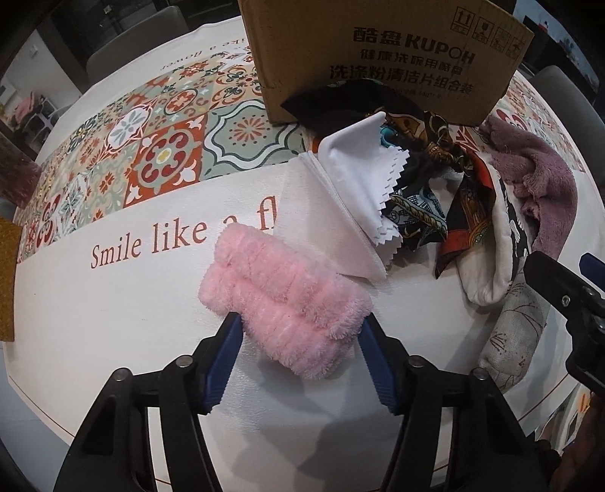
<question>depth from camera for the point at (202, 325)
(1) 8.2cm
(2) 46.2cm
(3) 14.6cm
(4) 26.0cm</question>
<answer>(3) 14.6cm</answer>
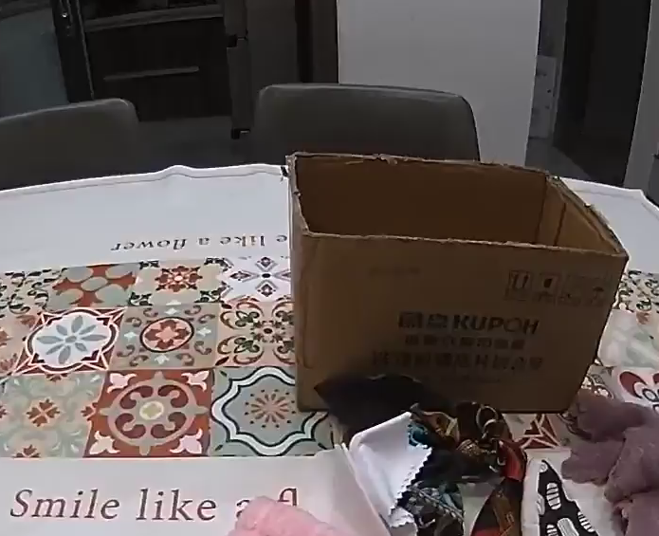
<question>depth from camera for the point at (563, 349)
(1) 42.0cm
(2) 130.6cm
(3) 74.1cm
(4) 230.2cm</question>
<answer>(1) 42.0cm</answer>
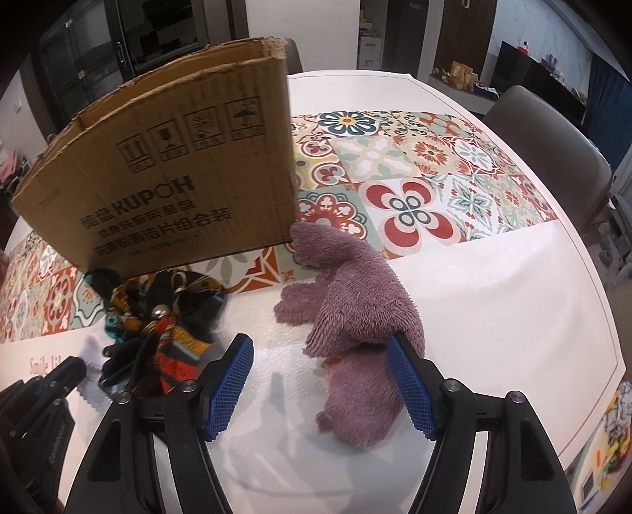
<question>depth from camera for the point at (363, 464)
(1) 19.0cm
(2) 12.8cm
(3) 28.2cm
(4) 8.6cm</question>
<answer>(2) 12.8cm</answer>
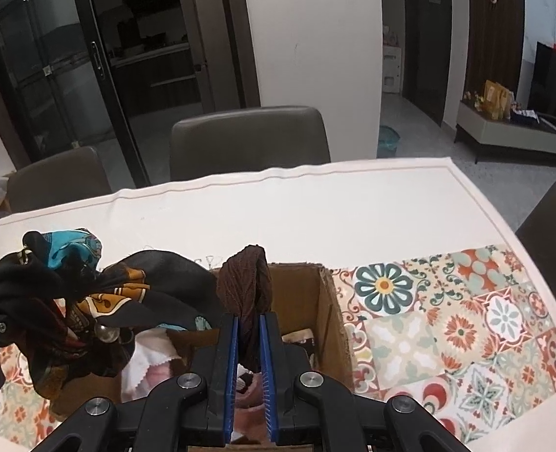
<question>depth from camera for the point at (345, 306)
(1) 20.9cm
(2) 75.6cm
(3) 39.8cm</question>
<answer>(3) 39.8cm</answer>
